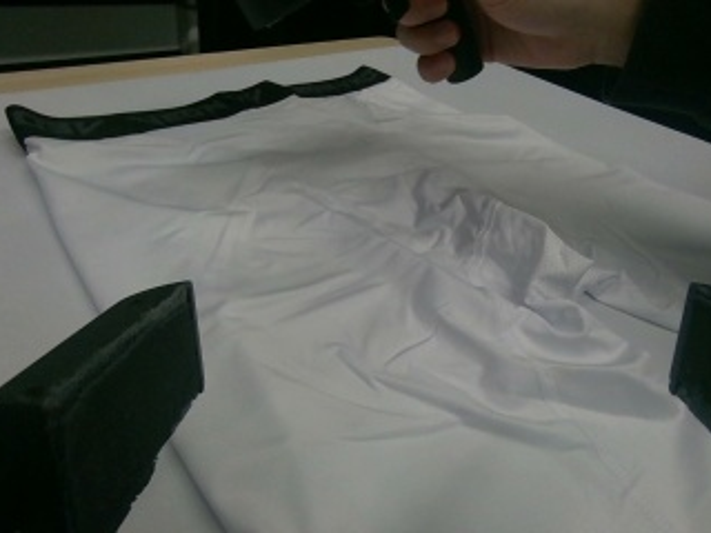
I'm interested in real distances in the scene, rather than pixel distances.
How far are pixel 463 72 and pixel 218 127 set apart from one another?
0.588 feet

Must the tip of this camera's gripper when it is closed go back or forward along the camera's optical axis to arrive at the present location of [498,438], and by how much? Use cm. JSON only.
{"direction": "forward", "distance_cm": 7.2}

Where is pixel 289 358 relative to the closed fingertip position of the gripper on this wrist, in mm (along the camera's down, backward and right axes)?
(32, -90, -46)

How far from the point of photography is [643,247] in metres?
0.313

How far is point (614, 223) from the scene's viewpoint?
335 millimetres

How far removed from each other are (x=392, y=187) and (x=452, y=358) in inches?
5.76

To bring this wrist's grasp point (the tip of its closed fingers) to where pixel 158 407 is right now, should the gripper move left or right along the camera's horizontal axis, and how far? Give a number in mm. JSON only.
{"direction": "left", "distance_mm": 48}

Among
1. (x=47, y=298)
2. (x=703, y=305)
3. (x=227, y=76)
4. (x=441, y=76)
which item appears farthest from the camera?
(x=227, y=76)

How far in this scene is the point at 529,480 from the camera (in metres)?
0.172

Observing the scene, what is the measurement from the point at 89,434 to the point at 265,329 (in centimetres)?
15.3

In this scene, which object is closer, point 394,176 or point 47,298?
point 47,298

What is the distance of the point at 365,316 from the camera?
22.7cm

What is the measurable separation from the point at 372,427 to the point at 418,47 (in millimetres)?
206

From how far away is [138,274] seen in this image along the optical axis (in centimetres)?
22.7

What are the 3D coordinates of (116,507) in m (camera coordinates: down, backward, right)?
(0.031, -0.065, -0.031)

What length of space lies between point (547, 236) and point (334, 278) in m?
0.117

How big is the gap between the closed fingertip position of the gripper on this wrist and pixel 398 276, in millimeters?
141

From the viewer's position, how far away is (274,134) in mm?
359

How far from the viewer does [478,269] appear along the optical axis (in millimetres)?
262

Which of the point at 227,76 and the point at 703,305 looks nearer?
the point at 703,305

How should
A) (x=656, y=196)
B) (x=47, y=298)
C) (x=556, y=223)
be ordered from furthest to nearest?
(x=656, y=196)
(x=556, y=223)
(x=47, y=298)

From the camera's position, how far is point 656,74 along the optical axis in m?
0.250

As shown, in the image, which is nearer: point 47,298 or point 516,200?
point 47,298

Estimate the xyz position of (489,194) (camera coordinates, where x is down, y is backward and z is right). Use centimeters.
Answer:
(-5.1, -33.6, 9.6)

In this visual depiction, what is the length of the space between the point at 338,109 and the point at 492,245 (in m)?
0.205

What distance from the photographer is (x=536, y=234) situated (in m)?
0.264

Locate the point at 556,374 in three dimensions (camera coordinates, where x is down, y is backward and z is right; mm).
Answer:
(48, -208, 90)
